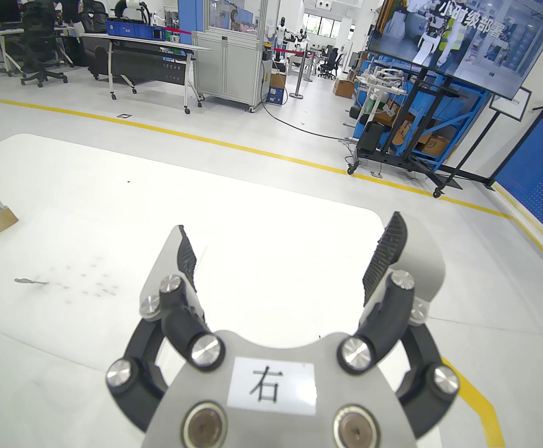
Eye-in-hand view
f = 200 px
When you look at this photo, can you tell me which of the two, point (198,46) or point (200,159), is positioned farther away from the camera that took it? point (198,46)
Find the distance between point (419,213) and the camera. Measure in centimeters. 171
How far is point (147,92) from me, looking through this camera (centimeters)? 300
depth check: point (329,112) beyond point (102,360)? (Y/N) Y.
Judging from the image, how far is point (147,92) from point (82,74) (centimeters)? 160
